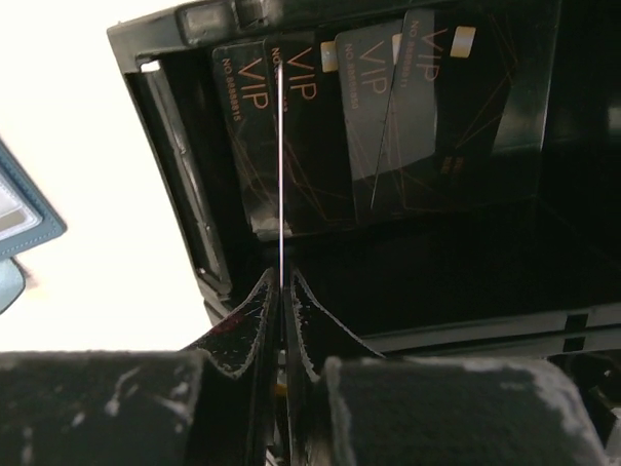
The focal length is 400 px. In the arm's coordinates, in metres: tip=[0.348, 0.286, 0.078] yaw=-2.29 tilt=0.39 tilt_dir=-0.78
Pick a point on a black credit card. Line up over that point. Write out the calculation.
Black credit card: at (241, 68)
Where the gripper would land: (281, 218)
Gap right in the image ~ -0.016 m
Gap up in the image ~ 0.067 m
Image right, in the arm's axes = (cos(yaw), sin(yaw)) = (cos(-2.29), sin(-2.29)) = (-0.659, -0.752)
Image up, in the arm's axes = (-sin(yaw), cos(yaw)) = (0.752, -0.659)
Move = gap right * image right + gap up * image up = -0.016 * (-0.659, -0.752) + 0.067 * (0.752, -0.659) = (0.061, -0.032) m
Goal = tip + move = (0.348, 0.286) + (0.061, -0.032) = (0.409, 0.254) m
Distance to move = sqrt(0.061**2 + (-0.032)**2) = 0.069 m
Lined up to begin with (within 0.02 m)? 0.069 >= 0.02, so no
